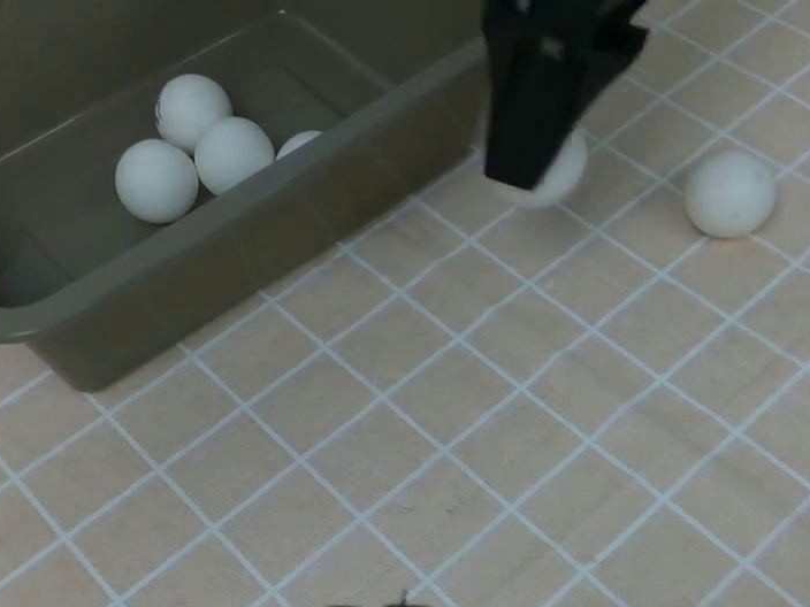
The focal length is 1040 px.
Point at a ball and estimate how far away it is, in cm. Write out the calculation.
Location: (732, 179)
Opposite edges: (730, 148), (730, 237)
Span in pixels = 237 − 148 = 89 px
True span ≈ 4.1 cm
Depth = focal length × true span ÷ span in pixels = 1040 × 4.1 ÷ 89 = 47.9 cm
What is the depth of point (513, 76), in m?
0.35
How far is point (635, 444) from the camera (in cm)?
44.0
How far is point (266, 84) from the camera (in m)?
0.58
